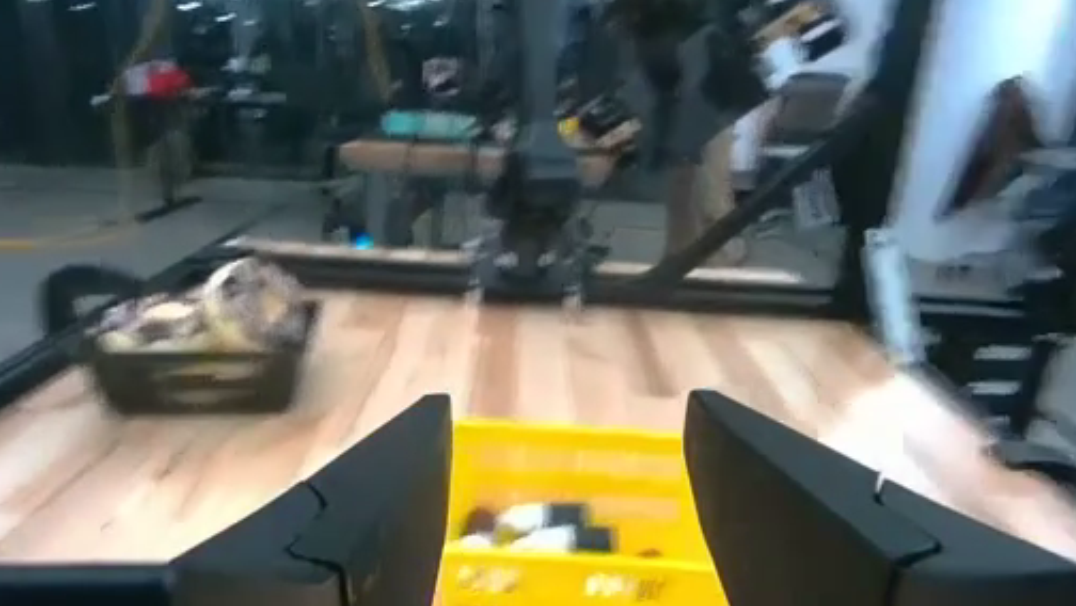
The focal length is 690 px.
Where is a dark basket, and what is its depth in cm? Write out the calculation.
Pixel: (152, 385)
Opposite edges: (98, 388), (304, 354)
Size in the image = √((304 − 98)² + (388 − 354)²) = 209 px
True size ≈ 14.1 cm
Depth = focal length × true size ÷ size in the image = 690 × 14.1 ÷ 209 = 46.6 cm
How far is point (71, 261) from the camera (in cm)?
373.2
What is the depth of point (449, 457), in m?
0.096
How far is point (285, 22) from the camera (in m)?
4.142
